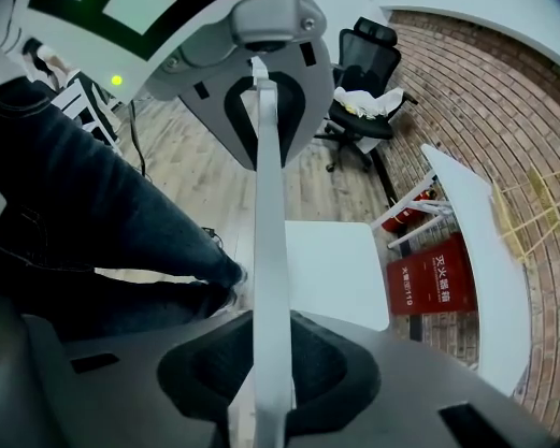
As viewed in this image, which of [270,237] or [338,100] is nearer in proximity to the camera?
[270,237]

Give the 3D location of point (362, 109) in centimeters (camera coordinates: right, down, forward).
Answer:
(60.9, -84.6, 101.0)

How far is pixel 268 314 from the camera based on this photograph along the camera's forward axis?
0.073m

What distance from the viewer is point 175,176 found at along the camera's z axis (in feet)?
3.603

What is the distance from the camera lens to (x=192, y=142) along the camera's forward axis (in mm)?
1300

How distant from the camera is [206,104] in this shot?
0.088 m

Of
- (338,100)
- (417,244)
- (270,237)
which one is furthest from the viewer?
(338,100)

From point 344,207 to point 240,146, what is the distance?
45.40 inches

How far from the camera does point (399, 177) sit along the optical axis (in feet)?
3.799

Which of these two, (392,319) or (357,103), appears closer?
(392,319)

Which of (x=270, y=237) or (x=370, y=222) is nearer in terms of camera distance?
(x=270, y=237)

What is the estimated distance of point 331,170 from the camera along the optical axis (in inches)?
51.34

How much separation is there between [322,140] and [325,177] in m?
0.522

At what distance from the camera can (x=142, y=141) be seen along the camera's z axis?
4.147 feet

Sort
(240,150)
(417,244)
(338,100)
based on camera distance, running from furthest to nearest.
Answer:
(338,100), (417,244), (240,150)

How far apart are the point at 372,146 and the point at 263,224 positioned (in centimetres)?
169.8

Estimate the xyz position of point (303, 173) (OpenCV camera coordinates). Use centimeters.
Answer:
(18.6, -39.6, 125.8)

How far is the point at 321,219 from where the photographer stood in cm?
108.6

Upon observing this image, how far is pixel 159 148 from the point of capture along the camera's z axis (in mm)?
1227

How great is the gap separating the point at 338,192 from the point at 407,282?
2.527ft

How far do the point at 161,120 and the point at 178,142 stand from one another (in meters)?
0.617

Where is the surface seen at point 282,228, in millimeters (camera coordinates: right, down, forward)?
(1, 2, 96)

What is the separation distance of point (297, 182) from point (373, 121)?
74.4 cm
